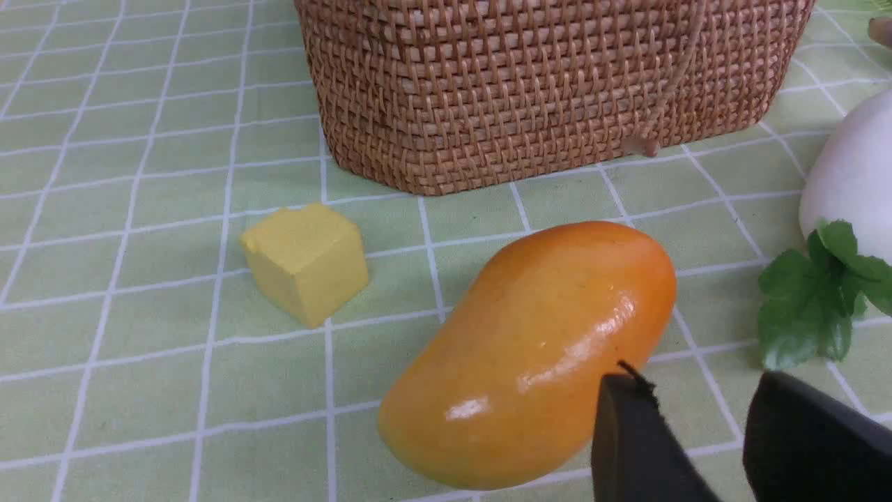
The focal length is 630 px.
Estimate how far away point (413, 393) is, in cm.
19.8
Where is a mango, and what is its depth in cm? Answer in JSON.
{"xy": [562, 311], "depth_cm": 20.3}
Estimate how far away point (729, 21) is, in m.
0.303
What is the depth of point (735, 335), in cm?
26.3
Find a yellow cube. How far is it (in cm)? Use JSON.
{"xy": [302, 246], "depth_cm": 25.1}
